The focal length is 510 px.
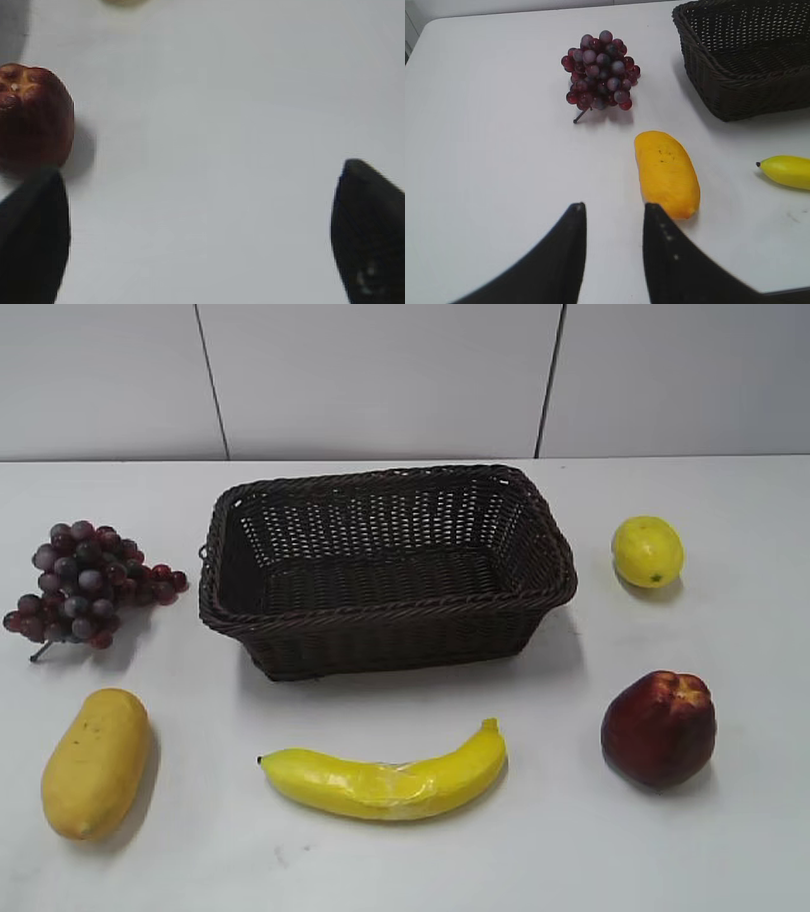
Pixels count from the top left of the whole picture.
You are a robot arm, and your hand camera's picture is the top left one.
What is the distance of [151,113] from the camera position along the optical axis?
1.344 feet

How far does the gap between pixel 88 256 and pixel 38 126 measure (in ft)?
0.299

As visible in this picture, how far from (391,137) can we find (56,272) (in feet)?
1.126

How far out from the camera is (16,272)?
92mm

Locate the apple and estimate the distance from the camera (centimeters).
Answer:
[22,119], 32.4 centimeters

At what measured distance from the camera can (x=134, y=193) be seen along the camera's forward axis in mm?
372

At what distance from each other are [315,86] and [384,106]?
5.9cm

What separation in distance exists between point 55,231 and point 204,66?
341 mm

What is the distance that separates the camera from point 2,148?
33.4 centimetres

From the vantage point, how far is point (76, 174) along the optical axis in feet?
1.244

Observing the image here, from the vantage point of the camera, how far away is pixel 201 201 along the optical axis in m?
0.370

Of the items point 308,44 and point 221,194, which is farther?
point 308,44

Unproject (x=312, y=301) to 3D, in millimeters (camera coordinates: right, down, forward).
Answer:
(70, 94, 336)

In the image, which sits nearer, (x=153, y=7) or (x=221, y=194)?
(x=221, y=194)

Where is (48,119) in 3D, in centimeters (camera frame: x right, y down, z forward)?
(-10.0, -2.2, 33.4)

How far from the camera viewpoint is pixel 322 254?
0.352 meters

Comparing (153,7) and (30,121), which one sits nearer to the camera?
(30,121)

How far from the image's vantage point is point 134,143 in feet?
1.294
